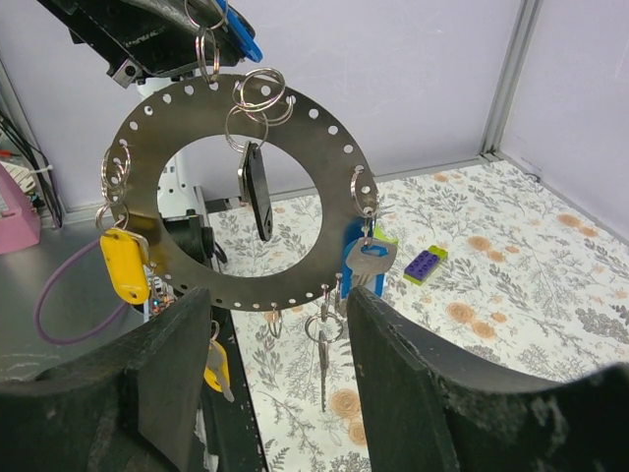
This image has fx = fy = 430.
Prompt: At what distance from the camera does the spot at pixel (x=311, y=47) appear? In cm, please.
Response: That's 83 cm.

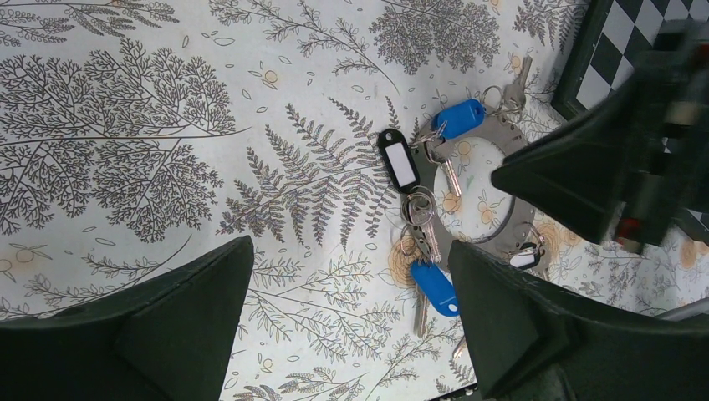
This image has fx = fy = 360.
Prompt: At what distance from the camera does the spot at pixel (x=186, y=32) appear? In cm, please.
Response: That's 20 cm.

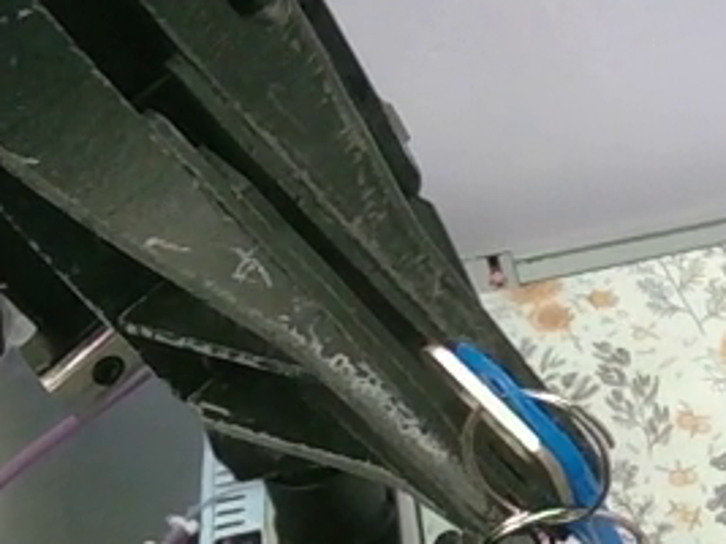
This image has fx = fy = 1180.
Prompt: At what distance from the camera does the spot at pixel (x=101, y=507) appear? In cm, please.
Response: That's 74 cm.

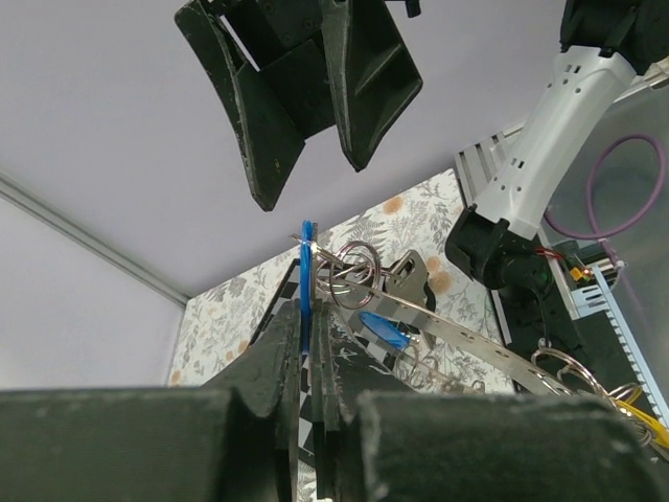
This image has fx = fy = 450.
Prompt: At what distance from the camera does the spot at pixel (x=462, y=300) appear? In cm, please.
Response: That's 64 cm.

